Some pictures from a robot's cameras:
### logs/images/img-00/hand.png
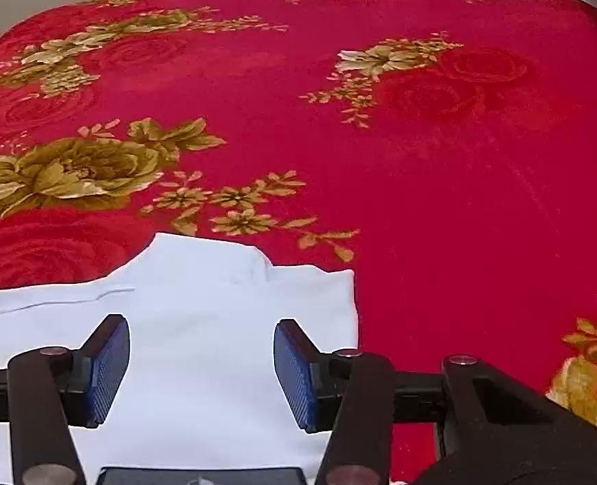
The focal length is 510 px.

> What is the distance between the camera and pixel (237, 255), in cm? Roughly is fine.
Its depth is about 37 cm.
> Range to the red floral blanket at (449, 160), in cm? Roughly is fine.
About 48 cm from the camera.
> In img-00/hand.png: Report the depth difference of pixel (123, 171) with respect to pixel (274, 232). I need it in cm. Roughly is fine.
Something like 10 cm.
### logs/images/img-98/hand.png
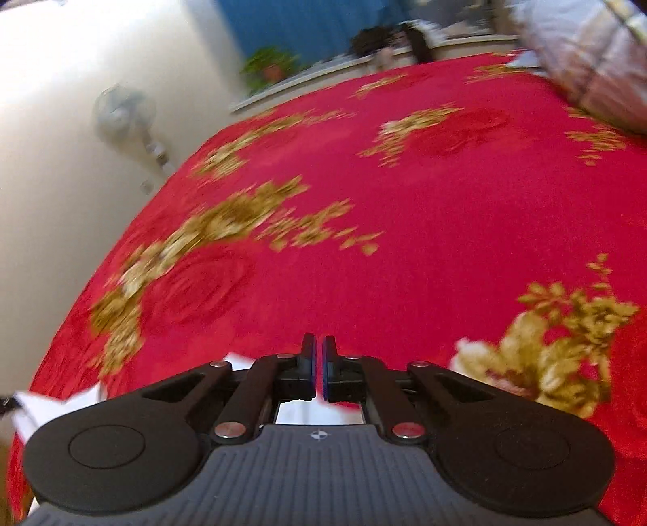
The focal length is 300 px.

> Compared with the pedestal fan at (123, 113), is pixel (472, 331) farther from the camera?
No.
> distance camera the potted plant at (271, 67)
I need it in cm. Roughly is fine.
183 cm, roughly.
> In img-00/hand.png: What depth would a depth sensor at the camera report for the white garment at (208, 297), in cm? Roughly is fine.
The white garment at (208, 297) sits about 34 cm away.
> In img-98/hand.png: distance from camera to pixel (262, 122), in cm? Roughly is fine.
Somewhere near 114 cm.
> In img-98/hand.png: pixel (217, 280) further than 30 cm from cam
Yes.
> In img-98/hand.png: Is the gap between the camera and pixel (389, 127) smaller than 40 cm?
No.
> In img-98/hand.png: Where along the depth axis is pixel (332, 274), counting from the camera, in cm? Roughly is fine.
It's roughly 34 cm from the lens.
